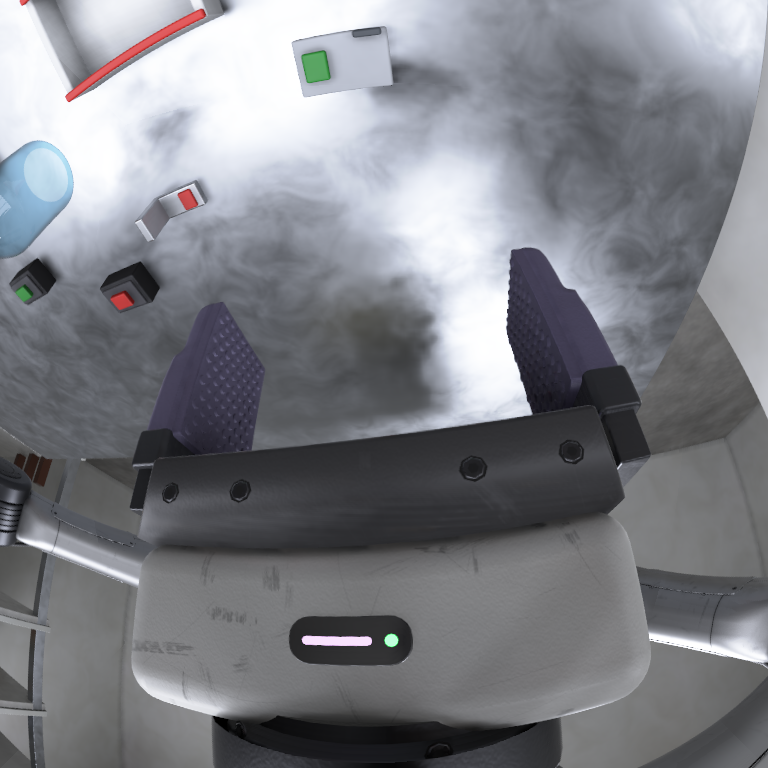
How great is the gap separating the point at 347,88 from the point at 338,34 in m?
0.044

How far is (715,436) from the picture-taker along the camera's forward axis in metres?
2.723

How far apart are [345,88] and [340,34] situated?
0.044 meters

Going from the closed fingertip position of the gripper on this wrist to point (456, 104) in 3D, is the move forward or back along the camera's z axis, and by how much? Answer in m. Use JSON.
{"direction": "forward", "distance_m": 0.113}

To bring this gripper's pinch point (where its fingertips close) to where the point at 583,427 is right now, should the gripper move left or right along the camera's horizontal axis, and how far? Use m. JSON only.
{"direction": "right", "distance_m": 0.040}

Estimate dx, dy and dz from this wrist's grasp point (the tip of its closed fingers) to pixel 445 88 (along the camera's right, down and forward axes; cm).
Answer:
(5.2, -20.3, 10.2)

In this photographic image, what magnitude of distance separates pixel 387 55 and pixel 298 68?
64mm

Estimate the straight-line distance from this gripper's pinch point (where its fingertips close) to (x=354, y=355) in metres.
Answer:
0.373

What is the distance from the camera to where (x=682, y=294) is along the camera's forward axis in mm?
391

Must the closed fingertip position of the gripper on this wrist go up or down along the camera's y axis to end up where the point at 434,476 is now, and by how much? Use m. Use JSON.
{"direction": "down", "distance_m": 0.039}

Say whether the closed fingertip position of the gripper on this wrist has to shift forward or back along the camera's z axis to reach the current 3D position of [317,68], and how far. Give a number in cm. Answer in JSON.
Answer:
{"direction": "forward", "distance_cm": 7.4}

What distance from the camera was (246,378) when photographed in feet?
0.426

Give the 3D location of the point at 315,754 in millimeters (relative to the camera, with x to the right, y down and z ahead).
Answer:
(-9, 51, 35)

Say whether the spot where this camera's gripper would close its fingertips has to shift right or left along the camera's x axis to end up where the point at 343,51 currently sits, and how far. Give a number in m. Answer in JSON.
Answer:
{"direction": "left", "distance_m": 0.024}

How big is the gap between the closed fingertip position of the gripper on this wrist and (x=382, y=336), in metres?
0.343

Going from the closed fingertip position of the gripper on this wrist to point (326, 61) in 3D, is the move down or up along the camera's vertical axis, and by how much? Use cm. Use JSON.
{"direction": "up", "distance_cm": 20.2}

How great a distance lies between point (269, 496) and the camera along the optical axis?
0.066 metres

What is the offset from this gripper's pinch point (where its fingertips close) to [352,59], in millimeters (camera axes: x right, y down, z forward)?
(-18, -206, 73)

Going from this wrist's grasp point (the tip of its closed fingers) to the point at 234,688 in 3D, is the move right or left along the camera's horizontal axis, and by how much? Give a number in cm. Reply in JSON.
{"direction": "left", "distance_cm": 2.0}

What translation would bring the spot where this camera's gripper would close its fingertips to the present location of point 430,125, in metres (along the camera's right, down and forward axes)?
(0.042, -0.184, 0.129)
